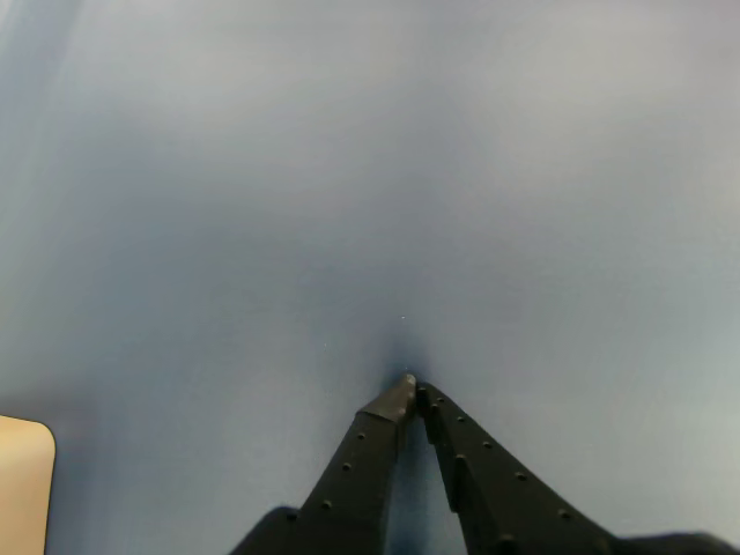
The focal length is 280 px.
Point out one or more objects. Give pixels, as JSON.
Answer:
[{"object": "box", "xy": [23, 487]}]

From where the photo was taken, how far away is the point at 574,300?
0.123 metres

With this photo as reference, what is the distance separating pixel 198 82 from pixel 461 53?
14.6 centimetres

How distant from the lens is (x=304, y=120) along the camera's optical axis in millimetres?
149

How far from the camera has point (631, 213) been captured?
12.9 cm

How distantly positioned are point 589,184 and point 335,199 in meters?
0.120

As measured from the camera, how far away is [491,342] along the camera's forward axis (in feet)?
0.398

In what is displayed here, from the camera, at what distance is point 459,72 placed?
0.493ft

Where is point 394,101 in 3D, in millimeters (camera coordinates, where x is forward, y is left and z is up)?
(149, -17, 92)

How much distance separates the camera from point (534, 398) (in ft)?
0.382

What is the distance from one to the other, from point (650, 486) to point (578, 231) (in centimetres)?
10.4

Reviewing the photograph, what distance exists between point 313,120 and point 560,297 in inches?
5.75

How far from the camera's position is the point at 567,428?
11.3 centimetres

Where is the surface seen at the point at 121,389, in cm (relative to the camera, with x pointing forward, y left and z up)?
(12.6, 10.6, -5.0)

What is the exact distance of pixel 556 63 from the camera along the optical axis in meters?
0.148
